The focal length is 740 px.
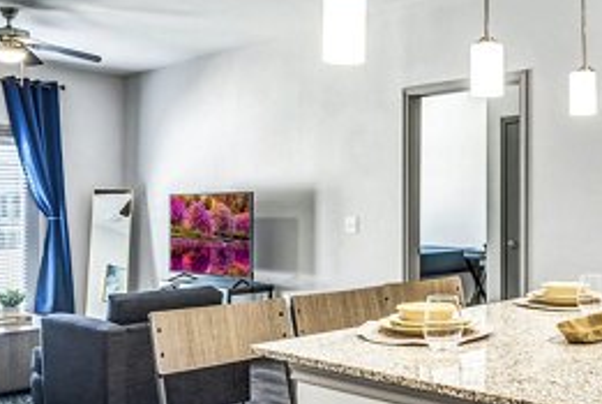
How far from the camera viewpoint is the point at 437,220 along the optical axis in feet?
26.3

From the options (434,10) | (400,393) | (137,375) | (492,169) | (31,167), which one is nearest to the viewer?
(400,393)

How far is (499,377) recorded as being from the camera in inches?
57.7

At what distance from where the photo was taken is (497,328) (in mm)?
2075

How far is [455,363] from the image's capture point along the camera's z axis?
5.29 feet

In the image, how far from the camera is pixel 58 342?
404 centimetres

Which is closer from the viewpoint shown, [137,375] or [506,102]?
[137,375]

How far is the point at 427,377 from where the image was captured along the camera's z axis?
1478mm

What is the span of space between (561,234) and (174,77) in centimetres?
460

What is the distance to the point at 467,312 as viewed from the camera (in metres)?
2.40

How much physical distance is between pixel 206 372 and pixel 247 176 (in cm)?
275

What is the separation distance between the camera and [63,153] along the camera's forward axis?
310 inches

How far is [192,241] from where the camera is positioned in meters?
6.62

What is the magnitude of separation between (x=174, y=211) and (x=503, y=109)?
9.94ft

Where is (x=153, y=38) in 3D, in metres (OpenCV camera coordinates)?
(-1.18, -1.35, 6.49)

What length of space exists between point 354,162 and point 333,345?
3.73m

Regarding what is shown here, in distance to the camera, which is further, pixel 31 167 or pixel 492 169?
pixel 31 167

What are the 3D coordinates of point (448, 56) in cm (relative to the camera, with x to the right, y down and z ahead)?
(98, -96, 482)

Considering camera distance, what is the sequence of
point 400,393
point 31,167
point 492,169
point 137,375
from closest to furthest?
point 400,393
point 137,375
point 492,169
point 31,167

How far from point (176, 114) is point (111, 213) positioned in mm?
1195

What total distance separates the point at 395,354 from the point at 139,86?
6765mm

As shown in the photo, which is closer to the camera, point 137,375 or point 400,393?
point 400,393

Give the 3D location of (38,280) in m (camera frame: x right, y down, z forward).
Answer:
(-2.47, 0.76, 7.68)
